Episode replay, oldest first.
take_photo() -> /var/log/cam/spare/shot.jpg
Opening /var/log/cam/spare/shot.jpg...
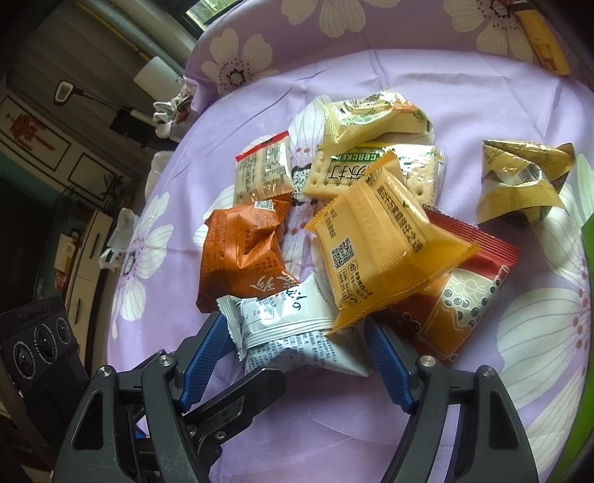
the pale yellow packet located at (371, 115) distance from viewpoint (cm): 15.2
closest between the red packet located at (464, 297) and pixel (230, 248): red packet located at (464, 297)
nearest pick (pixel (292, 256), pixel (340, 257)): pixel (340, 257)
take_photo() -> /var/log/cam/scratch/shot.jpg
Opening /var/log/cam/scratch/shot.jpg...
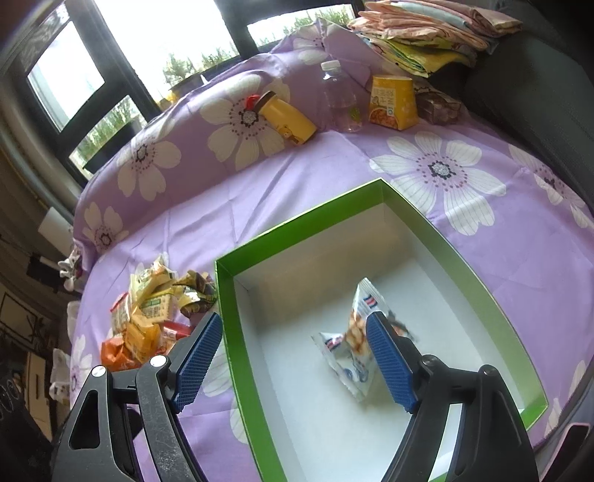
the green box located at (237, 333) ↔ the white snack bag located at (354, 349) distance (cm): 10.8
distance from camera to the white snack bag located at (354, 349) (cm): 16.8
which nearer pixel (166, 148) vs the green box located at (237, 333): green box located at (237, 333)
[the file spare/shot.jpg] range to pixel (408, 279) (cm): 8.9
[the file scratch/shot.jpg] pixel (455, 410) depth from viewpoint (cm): 13.3
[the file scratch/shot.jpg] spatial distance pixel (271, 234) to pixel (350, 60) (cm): 44.8
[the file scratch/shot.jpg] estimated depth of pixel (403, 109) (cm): 36.7
